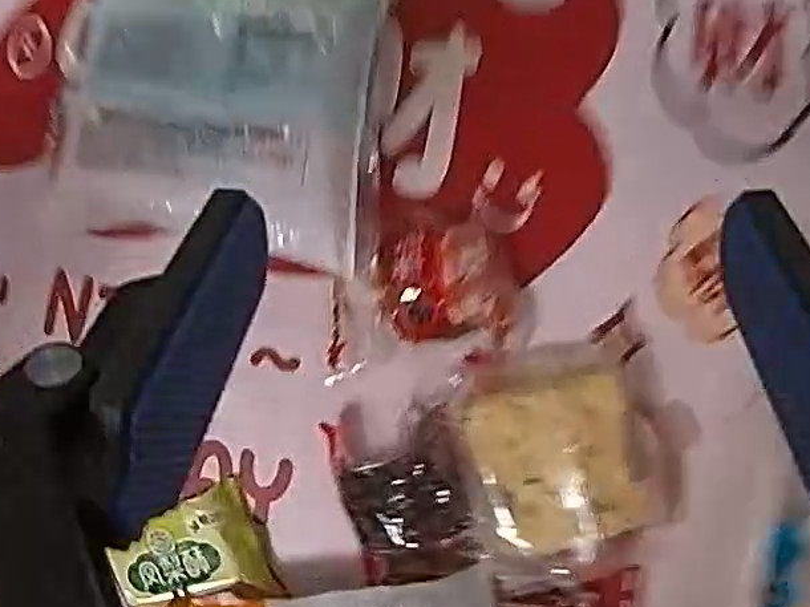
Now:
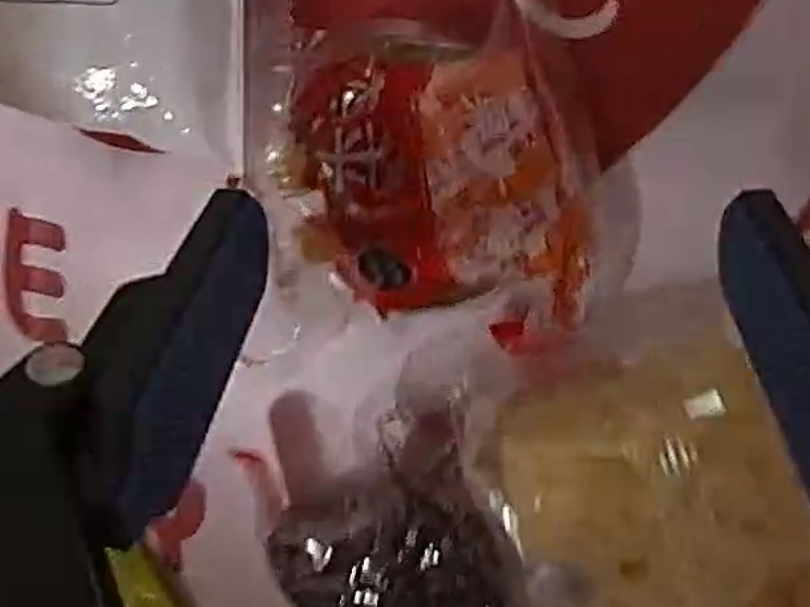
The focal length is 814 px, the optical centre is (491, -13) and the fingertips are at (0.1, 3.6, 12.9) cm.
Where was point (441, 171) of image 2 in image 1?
[448, 274]
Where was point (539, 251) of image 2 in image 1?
[489, 313]
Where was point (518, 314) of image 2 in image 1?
[477, 350]
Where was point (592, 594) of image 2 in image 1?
[515, 497]
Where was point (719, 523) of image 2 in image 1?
[588, 459]
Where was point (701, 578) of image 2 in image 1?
[577, 489]
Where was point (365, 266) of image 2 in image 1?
[409, 316]
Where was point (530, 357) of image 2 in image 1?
[483, 380]
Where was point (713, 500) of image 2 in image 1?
[584, 447]
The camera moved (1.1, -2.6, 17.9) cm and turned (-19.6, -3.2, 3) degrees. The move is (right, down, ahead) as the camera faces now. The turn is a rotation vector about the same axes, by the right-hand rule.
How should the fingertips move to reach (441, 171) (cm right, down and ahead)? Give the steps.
Match in image 1: (448, 274)
Lens distortion: too large to triangulate
Depth ≈ 12.4 cm
Right of the camera = (x - centre x) × depth / focal length = (441 - 491) × 12.4 / 814 = -0.8 cm
Down from the camera = (y - centre y) × depth / focal length = (171 - (-13)) × 12.4 / 814 = 2.8 cm
Offset = (right, down, depth) - fingertips = (-0.8, 2.8, 12.4) - (0.1, 3.6, 12.9) = (-0.9, -0.8, -0.5) cm
Between the fingers? yes
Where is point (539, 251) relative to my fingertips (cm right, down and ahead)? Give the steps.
Match in image 1: (489, 313)
Lens distortion: too large to triangulate
Depth ≈ 12.7 cm
Right of the camera ≈ 0.8 cm
Down from the camera ≈ 4.3 cm
Offset = (right, down, depth) - fingertips = (0.8, 4.3, 12.7) - (0.1, 3.6, 12.9) = (0.7, 0.7, -0.2) cm
Between the fingers? yes
